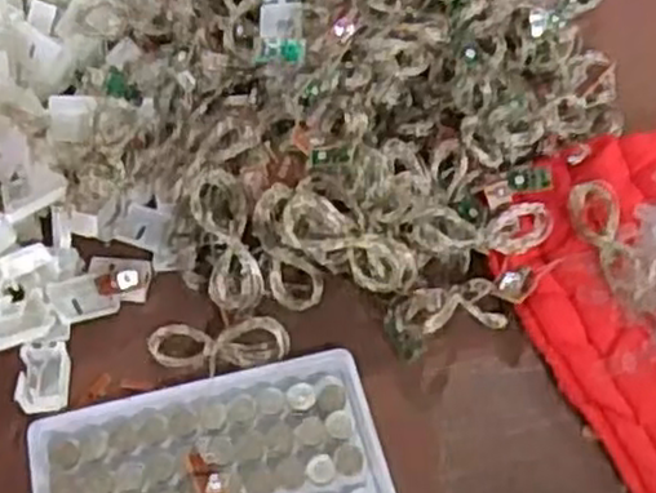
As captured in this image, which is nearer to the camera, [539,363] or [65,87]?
[539,363]

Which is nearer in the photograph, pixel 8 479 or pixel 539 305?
pixel 8 479

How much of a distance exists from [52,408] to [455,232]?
0.587 ft

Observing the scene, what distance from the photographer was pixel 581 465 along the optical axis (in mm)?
364

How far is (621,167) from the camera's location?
0.434 meters

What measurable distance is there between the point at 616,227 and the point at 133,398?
217mm

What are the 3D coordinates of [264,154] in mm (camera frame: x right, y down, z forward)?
(-26, -38, 386)

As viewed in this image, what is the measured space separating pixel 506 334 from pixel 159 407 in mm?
146

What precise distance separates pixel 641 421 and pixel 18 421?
24.2 cm

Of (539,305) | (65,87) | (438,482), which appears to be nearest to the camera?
(438,482)

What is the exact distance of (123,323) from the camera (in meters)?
0.397

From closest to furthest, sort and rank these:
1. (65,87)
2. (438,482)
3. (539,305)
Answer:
(438,482) < (539,305) < (65,87)

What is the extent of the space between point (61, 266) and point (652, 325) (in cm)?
24.5

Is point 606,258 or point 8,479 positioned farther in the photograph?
point 606,258

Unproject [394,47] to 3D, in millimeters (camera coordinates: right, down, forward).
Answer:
(29, -87, 411)

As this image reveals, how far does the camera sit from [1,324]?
14.73 inches

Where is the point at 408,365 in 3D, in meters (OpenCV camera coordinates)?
(0.033, 0.049, 0.385)

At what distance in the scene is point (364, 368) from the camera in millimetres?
382

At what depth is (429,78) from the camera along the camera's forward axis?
431 millimetres

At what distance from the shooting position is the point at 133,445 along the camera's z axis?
36.1cm

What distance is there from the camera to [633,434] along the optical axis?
364 millimetres

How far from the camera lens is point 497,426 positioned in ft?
1.227

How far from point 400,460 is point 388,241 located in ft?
0.284
